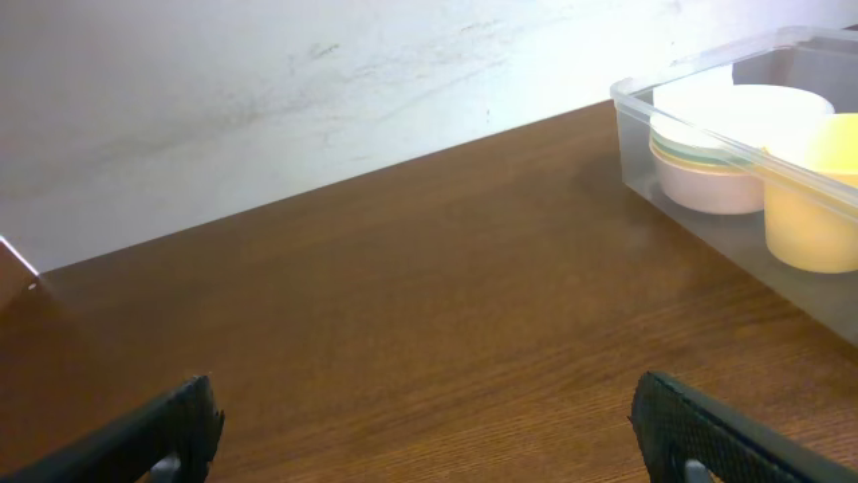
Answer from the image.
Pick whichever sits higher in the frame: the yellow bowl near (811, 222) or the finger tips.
the yellow bowl near (811, 222)
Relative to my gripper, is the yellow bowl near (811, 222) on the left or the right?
right
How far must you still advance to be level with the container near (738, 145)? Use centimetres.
~20.0 cm
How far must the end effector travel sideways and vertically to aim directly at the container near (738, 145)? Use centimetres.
19.2 cm right; 0.8 cm up
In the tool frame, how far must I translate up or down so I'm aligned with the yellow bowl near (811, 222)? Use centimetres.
2.5 cm down
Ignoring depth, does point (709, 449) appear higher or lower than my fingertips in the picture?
lower
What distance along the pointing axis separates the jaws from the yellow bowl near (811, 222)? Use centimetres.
~15.3 cm
